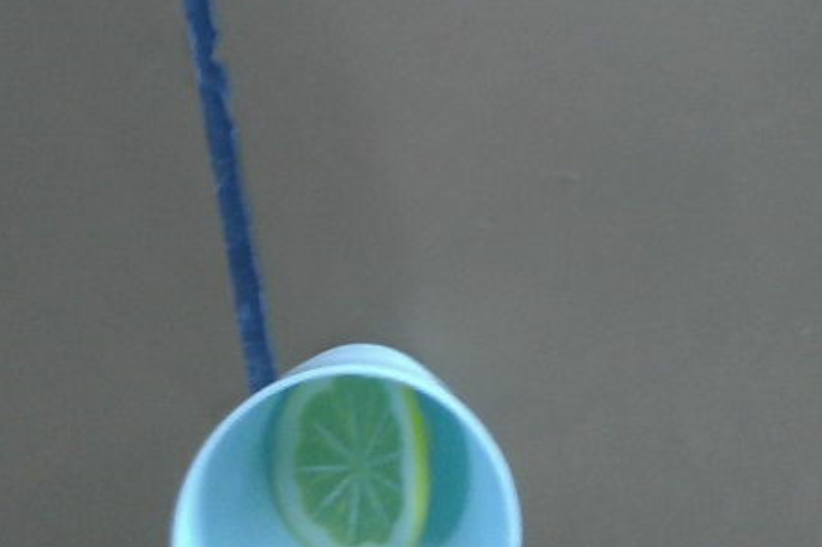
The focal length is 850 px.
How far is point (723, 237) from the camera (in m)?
0.277
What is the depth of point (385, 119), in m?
0.276
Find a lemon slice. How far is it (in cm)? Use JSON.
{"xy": [350, 481], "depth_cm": 25.6}
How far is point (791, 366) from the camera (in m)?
0.277
